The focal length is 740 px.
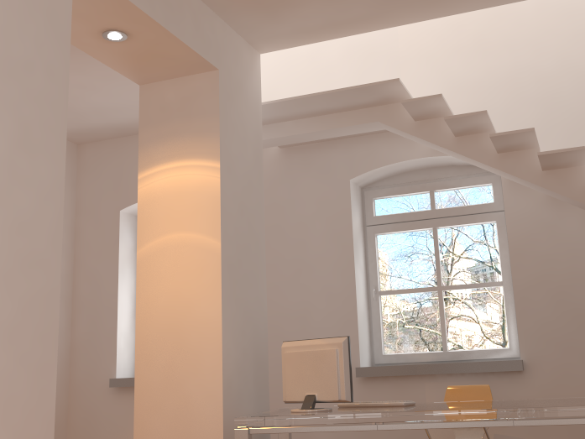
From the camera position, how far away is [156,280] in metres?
4.92

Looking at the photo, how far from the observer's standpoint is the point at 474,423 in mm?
3854

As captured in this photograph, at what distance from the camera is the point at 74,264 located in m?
7.56

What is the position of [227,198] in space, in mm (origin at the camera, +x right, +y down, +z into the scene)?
(-433, -140, 4936)

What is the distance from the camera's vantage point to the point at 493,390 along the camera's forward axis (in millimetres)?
5833

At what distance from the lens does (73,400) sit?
23.9ft

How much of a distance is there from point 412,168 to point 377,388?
1.95m

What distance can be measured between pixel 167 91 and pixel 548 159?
267 centimetres

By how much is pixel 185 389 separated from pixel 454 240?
14.5ft

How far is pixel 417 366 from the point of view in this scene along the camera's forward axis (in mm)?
6007

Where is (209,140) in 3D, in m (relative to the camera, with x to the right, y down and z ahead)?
(-0.55, -0.53, 4.96)

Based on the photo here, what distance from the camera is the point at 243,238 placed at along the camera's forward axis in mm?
5113

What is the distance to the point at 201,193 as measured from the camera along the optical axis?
4.91 meters

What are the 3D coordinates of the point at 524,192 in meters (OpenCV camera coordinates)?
(1.88, -0.22, 6.00)

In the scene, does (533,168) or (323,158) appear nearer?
(533,168)

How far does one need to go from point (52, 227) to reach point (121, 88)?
328 cm

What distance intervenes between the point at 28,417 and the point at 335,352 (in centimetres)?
186

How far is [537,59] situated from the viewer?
6148 mm

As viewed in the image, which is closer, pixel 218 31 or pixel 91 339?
pixel 218 31

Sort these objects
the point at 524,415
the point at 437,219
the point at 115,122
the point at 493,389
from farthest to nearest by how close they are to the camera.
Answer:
the point at 115,122 > the point at 437,219 > the point at 493,389 > the point at 524,415

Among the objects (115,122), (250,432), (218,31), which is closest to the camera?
(250,432)

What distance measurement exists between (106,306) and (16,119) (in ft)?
14.5
